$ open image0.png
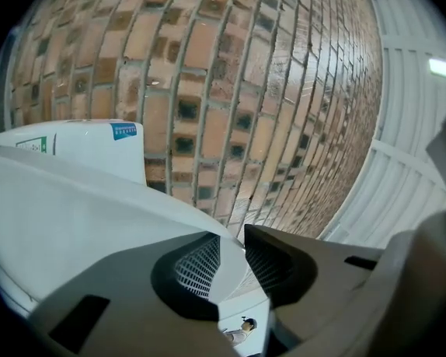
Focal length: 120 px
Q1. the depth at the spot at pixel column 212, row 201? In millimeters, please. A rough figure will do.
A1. 339

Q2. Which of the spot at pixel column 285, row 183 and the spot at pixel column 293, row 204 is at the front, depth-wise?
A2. spot at pixel column 285, row 183

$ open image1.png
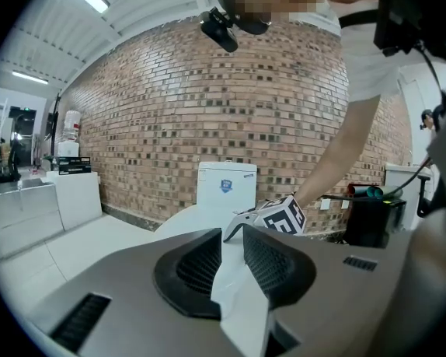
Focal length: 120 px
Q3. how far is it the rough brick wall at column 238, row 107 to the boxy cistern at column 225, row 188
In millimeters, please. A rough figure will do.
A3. 593

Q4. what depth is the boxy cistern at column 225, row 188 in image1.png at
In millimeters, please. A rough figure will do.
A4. 648

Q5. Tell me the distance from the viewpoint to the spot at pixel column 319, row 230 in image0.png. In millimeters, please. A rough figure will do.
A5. 1120

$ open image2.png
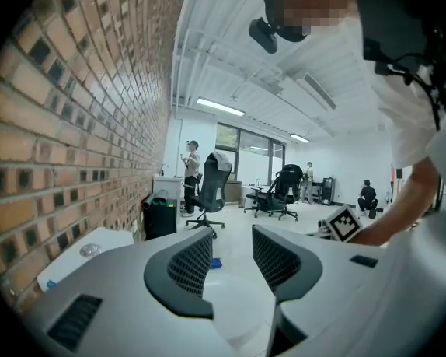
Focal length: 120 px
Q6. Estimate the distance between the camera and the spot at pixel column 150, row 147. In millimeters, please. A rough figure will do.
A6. 1375

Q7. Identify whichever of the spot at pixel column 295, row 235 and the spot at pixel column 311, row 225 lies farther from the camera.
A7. spot at pixel column 311, row 225

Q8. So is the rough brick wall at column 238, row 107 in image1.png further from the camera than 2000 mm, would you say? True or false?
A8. false

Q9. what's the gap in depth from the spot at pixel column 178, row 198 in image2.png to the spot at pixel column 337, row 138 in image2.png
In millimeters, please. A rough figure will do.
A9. 1230

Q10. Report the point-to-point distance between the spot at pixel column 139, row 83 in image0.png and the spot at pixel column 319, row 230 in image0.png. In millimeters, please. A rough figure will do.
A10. 1833

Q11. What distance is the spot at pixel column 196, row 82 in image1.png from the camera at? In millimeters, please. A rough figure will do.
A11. 770

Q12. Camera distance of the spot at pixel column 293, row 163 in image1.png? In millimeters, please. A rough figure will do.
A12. 768

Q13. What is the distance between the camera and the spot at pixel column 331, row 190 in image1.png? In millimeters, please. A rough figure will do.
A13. 750

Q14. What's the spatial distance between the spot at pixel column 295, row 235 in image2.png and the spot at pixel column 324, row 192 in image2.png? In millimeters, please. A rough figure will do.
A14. 5289

